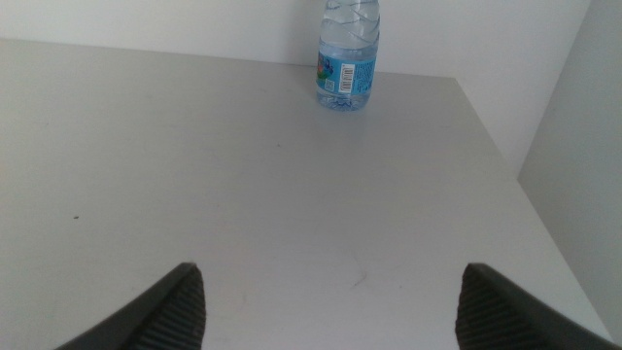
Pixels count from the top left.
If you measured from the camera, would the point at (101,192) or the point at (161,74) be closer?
The point at (101,192) is nearer.
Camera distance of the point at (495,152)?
About 48.2 centimetres.
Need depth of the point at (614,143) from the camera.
The point at (614,143) sits about 51.9 centimetres away.
